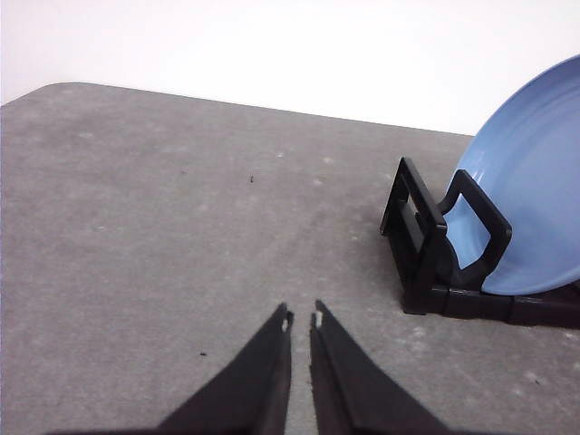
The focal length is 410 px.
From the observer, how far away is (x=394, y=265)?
0.367m

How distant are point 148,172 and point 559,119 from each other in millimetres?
400

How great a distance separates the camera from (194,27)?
649mm

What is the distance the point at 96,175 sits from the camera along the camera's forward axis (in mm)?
429

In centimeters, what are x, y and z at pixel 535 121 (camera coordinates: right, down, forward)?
(20.9, -8.5, 37.1)

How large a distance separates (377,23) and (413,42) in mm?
65

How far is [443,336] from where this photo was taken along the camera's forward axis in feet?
0.981

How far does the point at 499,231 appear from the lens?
0.295 meters

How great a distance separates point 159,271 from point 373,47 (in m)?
0.512

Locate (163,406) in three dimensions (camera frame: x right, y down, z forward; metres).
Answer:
(-0.075, 0.103, 0.224)

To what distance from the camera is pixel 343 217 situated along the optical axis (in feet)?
1.397

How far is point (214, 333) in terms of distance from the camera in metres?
0.272

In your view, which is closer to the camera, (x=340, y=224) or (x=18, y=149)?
(x=340, y=224)

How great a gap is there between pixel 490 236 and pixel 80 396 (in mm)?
283

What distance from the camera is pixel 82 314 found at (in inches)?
10.68

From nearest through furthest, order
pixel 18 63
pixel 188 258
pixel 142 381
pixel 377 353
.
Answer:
pixel 142 381, pixel 377 353, pixel 188 258, pixel 18 63

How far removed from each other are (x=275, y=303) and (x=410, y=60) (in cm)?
51.8

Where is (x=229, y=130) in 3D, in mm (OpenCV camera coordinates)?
(-104, -124, 592)

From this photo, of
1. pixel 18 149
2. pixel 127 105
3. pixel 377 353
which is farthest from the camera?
pixel 127 105

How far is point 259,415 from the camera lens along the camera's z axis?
0.071 meters

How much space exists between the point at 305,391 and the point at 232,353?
0.052 meters

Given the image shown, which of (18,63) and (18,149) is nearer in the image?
(18,149)

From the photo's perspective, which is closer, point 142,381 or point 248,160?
point 142,381
